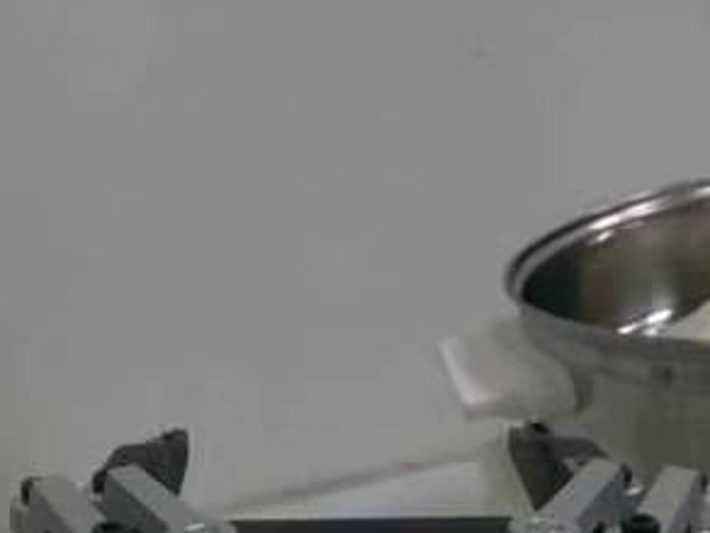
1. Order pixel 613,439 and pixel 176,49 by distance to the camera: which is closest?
pixel 613,439
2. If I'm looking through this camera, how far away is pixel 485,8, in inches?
roughly 24.5 inches
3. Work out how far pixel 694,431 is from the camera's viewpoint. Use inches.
roughly 10.9 inches
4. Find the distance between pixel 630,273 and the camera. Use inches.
roughly 18.3 inches
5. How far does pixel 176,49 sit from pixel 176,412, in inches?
roughly 11.9 inches
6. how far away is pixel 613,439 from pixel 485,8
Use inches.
roughly 16.2 inches
